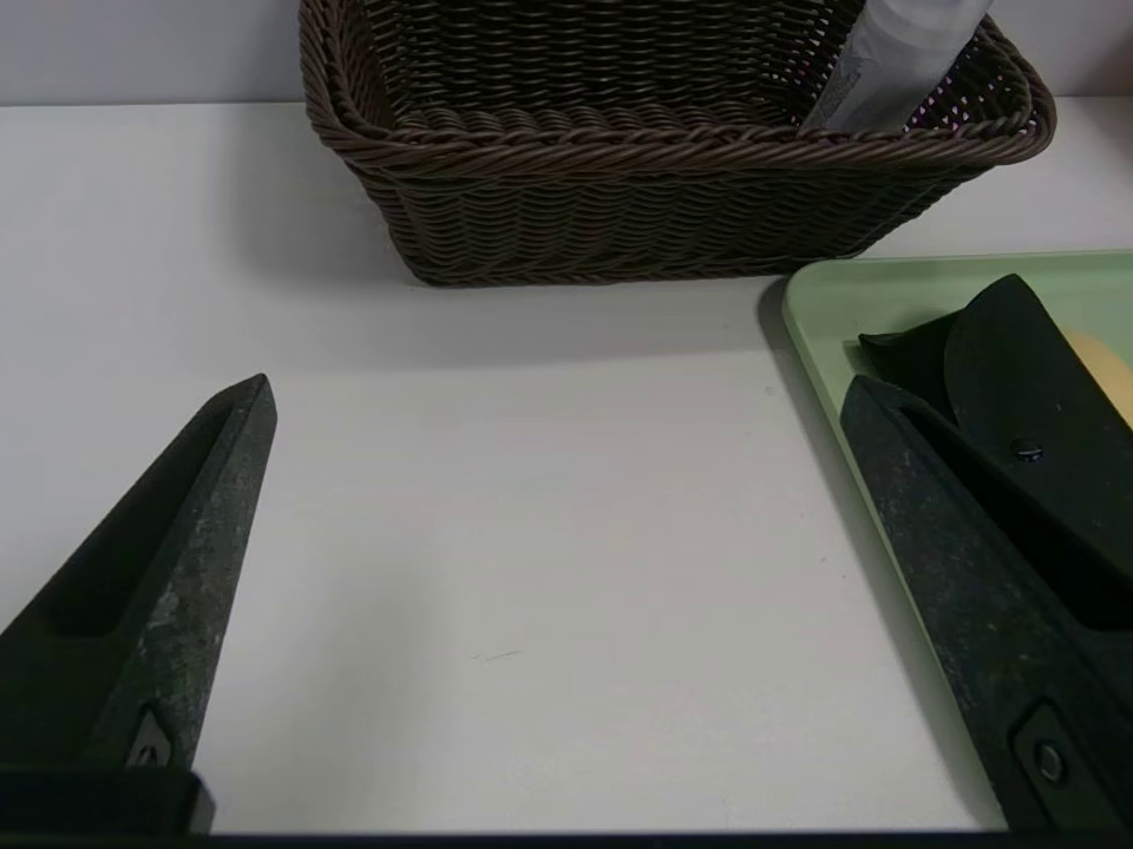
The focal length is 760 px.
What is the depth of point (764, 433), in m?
0.321
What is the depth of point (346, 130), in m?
0.263
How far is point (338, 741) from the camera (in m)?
0.243
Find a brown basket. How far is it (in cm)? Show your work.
Location: (568, 137)
Endpoints: (325, 143), (1047, 143)
Apparent size = 1047 - 325 = 722 px
Actual size ≈ 27.1 cm
Distance from the camera = focal length · actual size / apparent size = 760 · 27.1 / 722 = 28.5 cm
